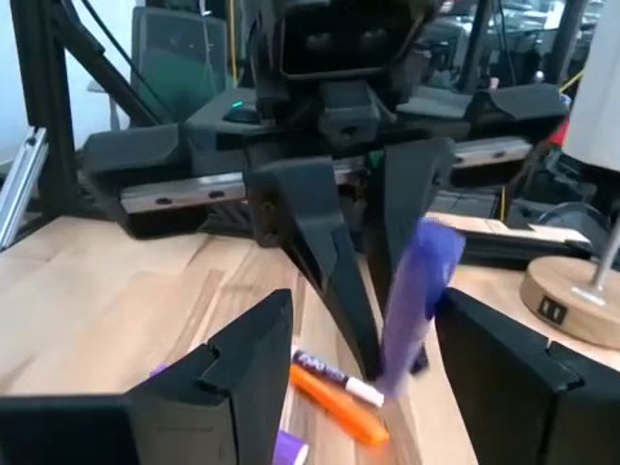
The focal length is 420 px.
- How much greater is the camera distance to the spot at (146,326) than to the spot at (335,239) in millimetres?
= 212
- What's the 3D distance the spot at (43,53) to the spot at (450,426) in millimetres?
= 523
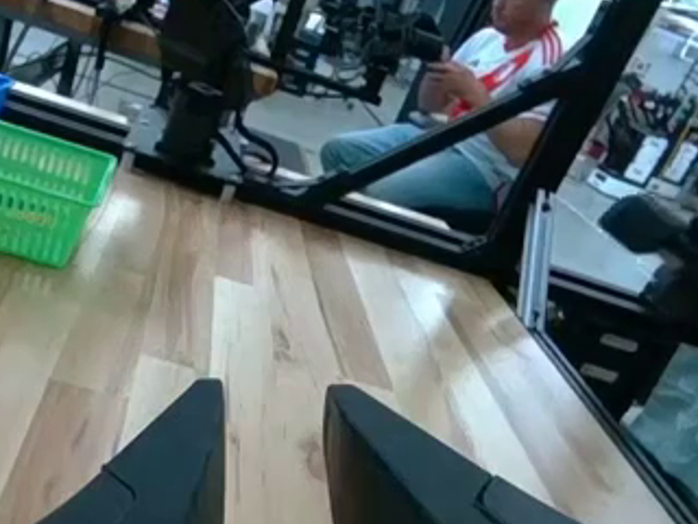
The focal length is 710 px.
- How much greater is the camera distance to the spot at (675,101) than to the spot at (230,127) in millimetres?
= 2731
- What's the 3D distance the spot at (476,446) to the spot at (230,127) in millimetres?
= 462
